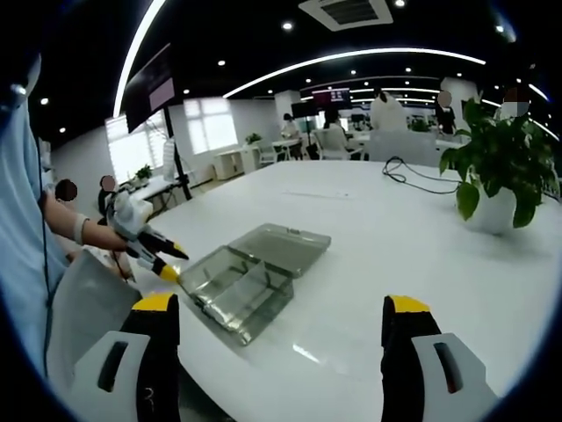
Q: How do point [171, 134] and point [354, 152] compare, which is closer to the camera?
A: point [171, 134]
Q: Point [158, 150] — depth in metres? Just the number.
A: 3.78
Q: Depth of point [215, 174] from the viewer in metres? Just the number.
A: 4.95
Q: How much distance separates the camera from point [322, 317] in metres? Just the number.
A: 0.22
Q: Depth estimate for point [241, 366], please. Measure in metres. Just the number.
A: 0.17
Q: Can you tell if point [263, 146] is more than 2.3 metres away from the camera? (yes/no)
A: Yes.
